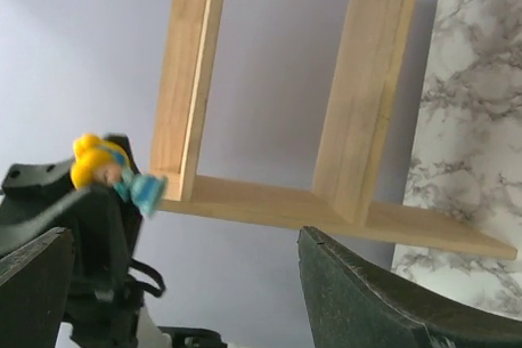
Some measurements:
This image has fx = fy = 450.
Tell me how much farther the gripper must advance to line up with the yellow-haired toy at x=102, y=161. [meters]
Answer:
Roughly 0.077 meters ahead of the tips.
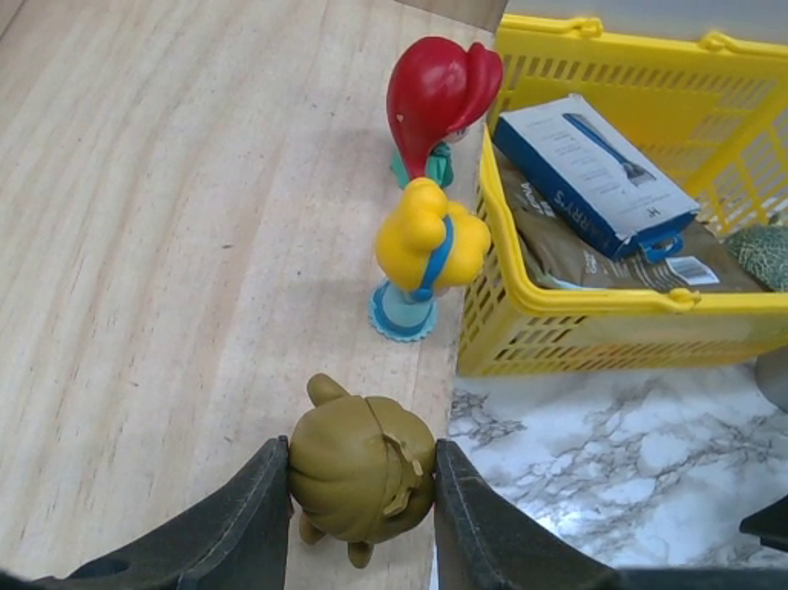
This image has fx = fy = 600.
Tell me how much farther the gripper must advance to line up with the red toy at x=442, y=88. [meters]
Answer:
Roughly 0.112 meters ahead of the tips.
